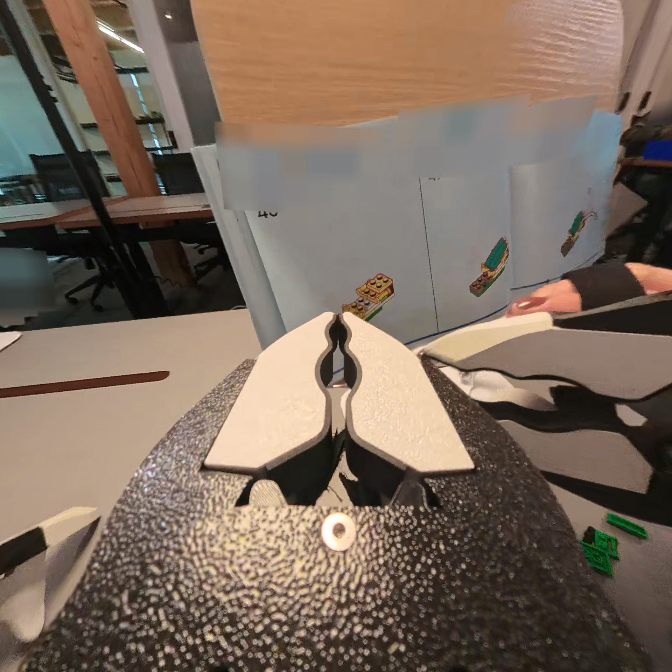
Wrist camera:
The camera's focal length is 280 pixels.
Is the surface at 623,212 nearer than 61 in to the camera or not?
No.
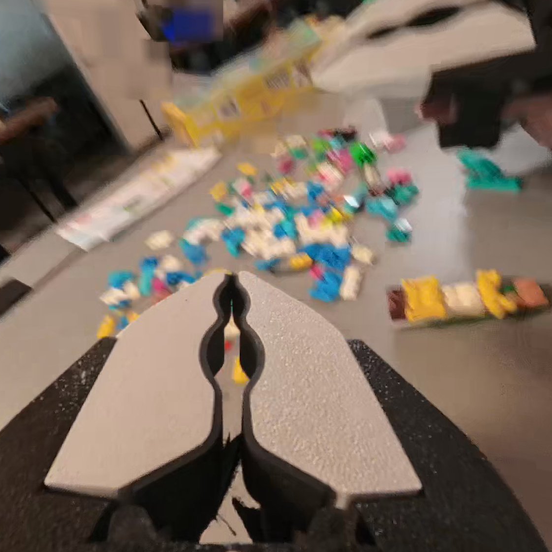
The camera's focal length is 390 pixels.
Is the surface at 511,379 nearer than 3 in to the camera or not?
No.
